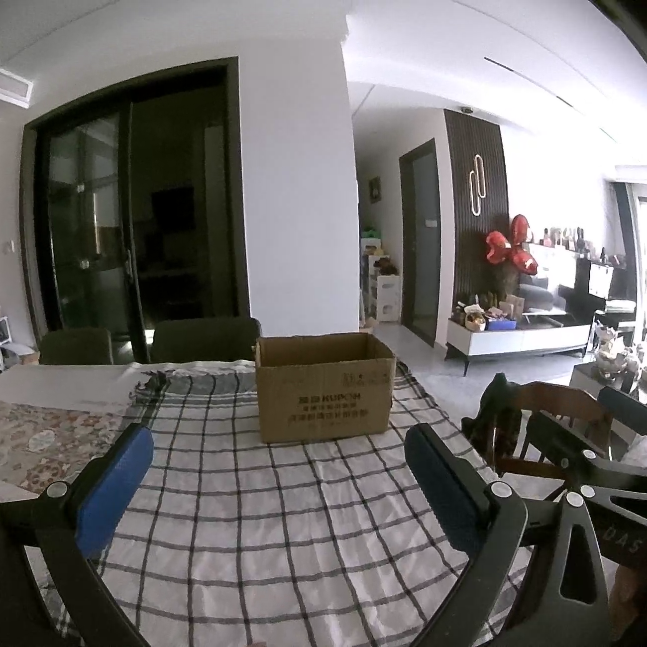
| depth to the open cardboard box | 488 millimetres |
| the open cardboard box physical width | 228 millimetres |
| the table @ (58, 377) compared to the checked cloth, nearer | the checked cloth |
